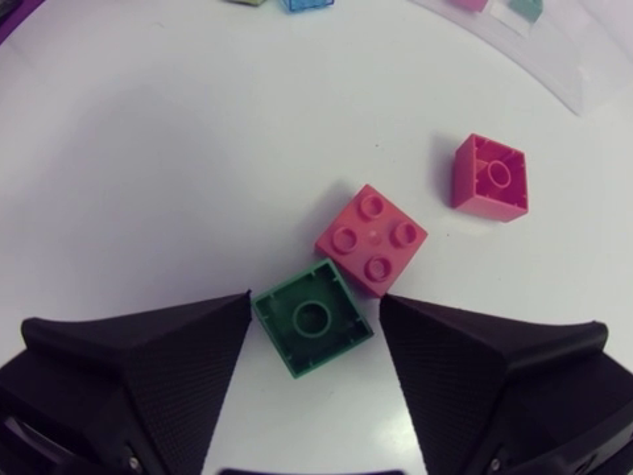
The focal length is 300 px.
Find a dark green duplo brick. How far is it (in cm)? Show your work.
Pixel: (311, 318)
Opposite edges: (272, 340), (351, 295)
Span in the image = √((351 - 272)² + (340 - 295)²) = 91 px
True span ≈ 3.2 cm
Depth = focal length × true span / span in the image = 300 × 3.2 / 91 = 10.5 cm
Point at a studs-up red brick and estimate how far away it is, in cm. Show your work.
Pixel: (373, 238)
Opposite edges: (340, 214), (404, 267)
Span in the image = √((404 - 340)² + (267 - 214)²) = 83 px
True span ≈ 3.1 cm
Depth = focal length × true span / span in the image = 300 × 3.1 / 83 = 11.2 cm
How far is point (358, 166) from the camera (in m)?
0.137
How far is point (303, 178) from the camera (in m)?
0.135
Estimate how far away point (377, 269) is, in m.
0.107
